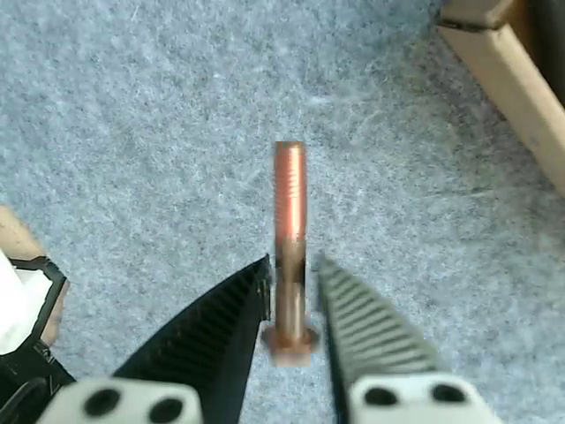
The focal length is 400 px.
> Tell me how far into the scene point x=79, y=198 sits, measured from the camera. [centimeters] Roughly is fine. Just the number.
19
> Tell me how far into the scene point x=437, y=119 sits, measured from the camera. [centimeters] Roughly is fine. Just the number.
16
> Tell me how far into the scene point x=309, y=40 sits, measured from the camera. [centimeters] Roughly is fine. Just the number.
15
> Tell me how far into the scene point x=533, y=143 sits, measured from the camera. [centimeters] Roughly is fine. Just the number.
14
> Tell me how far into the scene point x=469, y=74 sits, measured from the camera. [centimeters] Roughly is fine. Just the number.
15
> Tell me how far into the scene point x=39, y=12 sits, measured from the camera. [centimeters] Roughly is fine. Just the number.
16
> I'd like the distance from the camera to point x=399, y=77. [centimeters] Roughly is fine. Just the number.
15
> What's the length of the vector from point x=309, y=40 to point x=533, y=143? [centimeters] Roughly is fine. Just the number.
9
